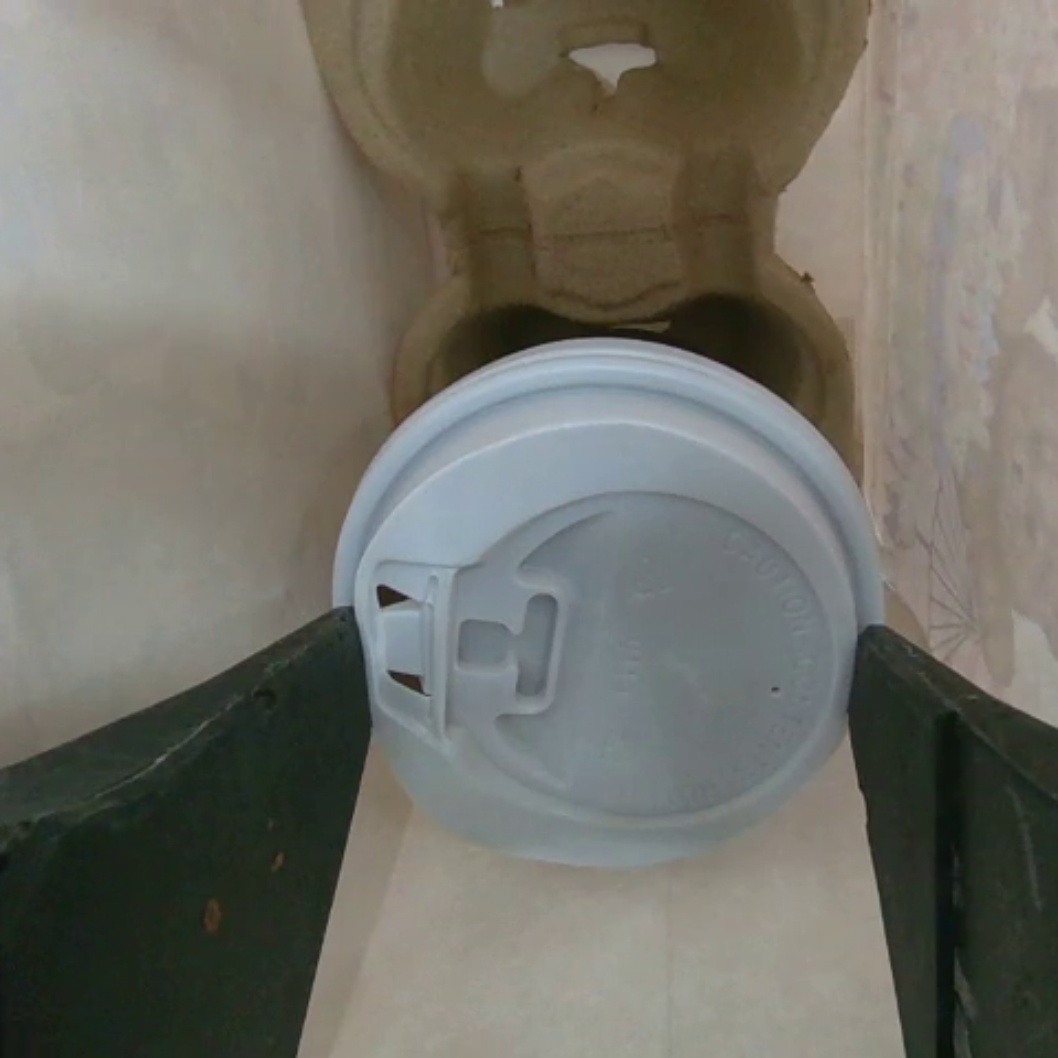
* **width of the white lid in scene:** 7.4 cm.
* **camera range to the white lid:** 13.1 cm.
